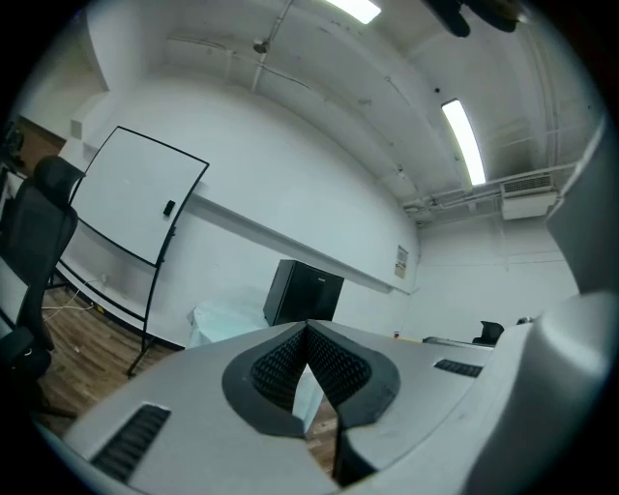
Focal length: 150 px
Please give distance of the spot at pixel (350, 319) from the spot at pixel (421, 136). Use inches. Estimated: 108.4 in.
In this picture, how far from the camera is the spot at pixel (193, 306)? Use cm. The camera is 106.4 cm from the spot at pixel (193, 306).
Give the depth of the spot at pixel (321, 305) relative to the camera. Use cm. Its depth is about 95.4 cm.
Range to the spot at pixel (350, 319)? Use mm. Approximately 1902 mm.
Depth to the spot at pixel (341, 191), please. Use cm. Estimated at 179.9 cm.
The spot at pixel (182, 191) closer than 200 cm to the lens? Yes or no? yes
